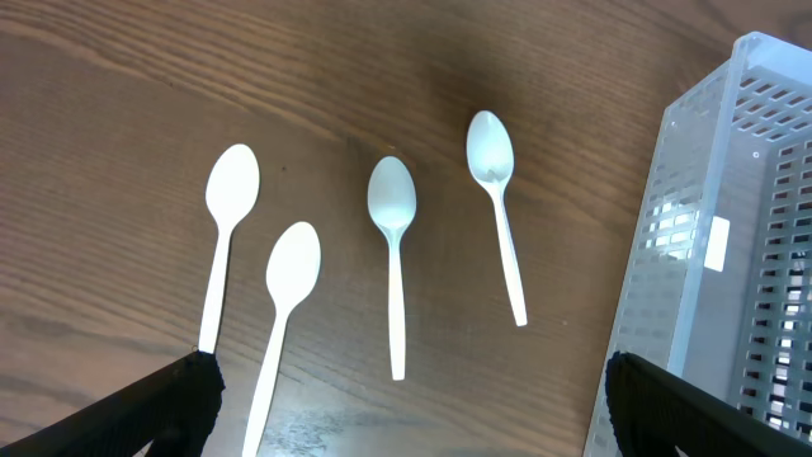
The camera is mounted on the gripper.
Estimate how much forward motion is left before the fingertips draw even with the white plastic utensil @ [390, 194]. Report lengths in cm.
22.6
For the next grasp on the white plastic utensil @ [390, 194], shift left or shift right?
left
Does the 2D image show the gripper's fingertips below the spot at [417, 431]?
no
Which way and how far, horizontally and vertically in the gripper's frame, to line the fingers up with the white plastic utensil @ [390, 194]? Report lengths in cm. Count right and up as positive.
[-1.4, -4.4]
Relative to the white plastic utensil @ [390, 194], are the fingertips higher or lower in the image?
lower
